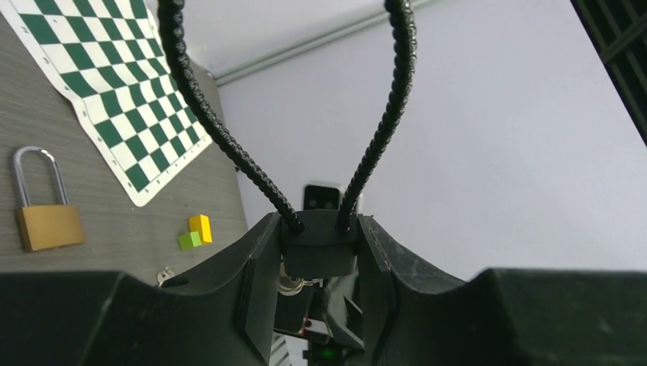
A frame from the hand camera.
Of the spot at pixel <590, 215> and the spot at pixel <42, 30>, the shallower in depth is the spot at pixel <42, 30>.
The spot at pixel <308, 104> is at a depth of 90 cm.
The distance from the camera to the spot at pixel <397, 262> is 9 cm.
Between the spot at pixel <399, 21> and the spot at pixel <612, 25>, the object deeper in the scene is the spot at pixel <612, 25>.
As far as I can tell, the spot at pixel <181, 260> is 54 cm from the camera.
